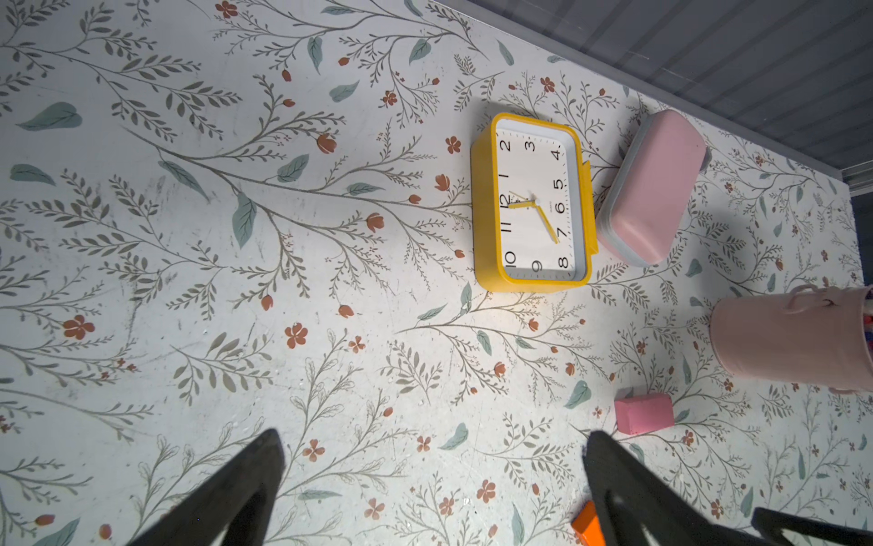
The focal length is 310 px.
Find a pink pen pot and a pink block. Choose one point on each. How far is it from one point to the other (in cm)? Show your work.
Pink pen pot: at (792, 338), depth ≈ 29.7 cm
Pink block: at (644, 414), depth ≈ 29.8 cm
Gap in the image plane ≈ 16.1 cm
Depth gap = 29.8 - 29.7 = 0.1 cm
Total distance = sqrt(gap in the image plane^2 + depth gap^2) = sqrt(16.1^2 + 0.1^2) = 16.1 cm
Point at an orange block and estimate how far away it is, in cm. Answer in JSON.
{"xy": [586, 526], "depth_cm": 26.6}
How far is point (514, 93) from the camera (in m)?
0.33
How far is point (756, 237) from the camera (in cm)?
42.1
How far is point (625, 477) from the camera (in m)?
0.07
